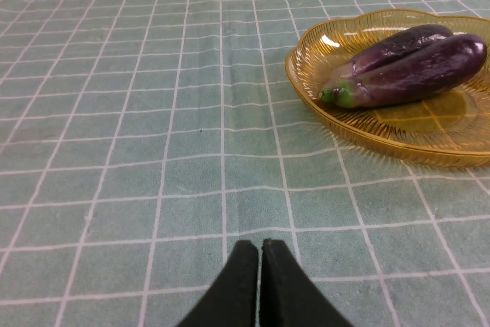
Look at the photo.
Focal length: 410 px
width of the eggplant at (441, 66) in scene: 4 centimetres
